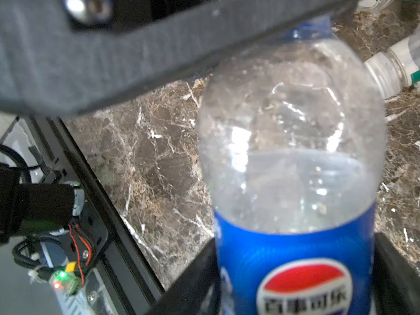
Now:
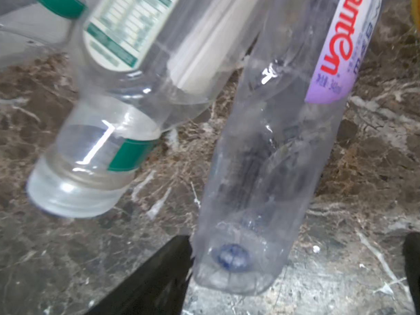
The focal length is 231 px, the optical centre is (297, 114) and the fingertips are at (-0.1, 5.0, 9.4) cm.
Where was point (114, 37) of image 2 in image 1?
out of view
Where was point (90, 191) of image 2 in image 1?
[395, 81]
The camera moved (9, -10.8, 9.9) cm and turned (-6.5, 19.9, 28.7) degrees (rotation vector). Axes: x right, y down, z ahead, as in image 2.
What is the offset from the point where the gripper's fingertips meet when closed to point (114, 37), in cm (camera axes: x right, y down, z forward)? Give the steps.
Same point in image 1: out of view, so can't triangulate
Depth ≈ 9.7 cm
Right of the camera = (x - centre x) · depth / focal length = (114 - 297) · 9.7 / 231 = -7.7 cm
Down from the camera = (y - centre y) · depth / focal length = (37 - 114) · 9.7 / 231 = -3.2 cm
From the fingertips = (right, down, depth) - fingertips = (-7.7, -3.2, 9.7) - (-0.1, 5.0, 9.4) = (-7.6, -8.2, 0.3) cm
Would the fingertips close on that exact spot? no
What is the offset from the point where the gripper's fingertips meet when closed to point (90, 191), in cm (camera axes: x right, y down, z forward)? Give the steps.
Same point in image 1: (395, 81)
Lens distortion: small
Without the rotation = (395, 81) rotated by (6.5, -19.9, -28.7) degrees = (281, 35)
Shift in x = 281 - 90 = 191 px
Pixels from centre = 281 - 297 = -16 px
Depth = (focal length · move right - pixels from centre · move ahead) / shift = (231 · 9 - (-16) · 9.9) / 191 = (2079 - (-158.4)) / 191 = 2237.4 / 191 = 11.7 cm
Right of the camera ≈ -10.5 cm
Down from the camera ≈ 3.7 cm
From the fingertips = (right, down, depth) - fingertips = (-10.5, 3.7, 11.7) - (-0.1, 5.0, 9.4) = (-10.4, -1.3, 2.3) cm
Would the fingertips close on that exact spot? no
